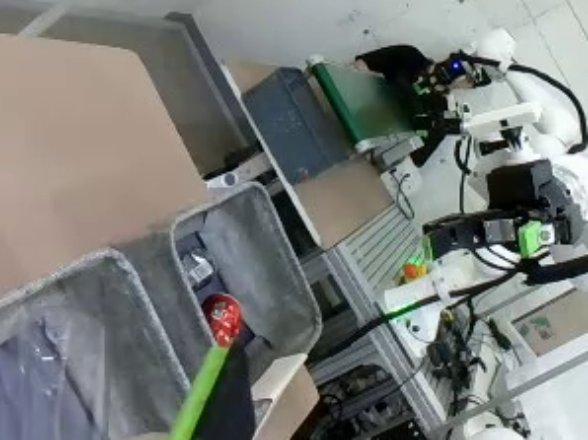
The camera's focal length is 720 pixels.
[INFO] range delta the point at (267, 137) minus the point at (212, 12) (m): -1.26
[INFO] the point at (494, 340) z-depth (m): 2.54
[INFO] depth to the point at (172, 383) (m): 0.63
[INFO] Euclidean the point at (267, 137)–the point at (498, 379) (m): 1.16
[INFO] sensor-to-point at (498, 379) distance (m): 2.30
